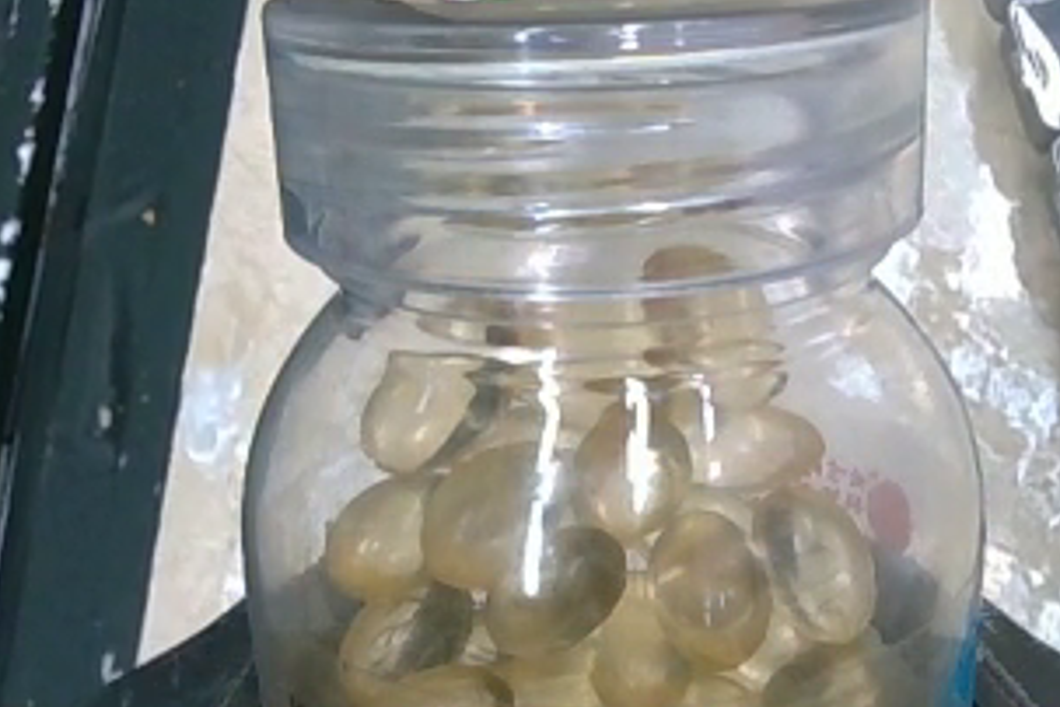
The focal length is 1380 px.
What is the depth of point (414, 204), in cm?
7.0
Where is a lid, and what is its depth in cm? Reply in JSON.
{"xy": [498, 127], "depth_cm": 6.7}
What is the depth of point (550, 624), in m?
0.07
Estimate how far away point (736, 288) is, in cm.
7.2
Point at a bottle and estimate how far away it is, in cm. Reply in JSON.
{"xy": [617, 530], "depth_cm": 7.3}
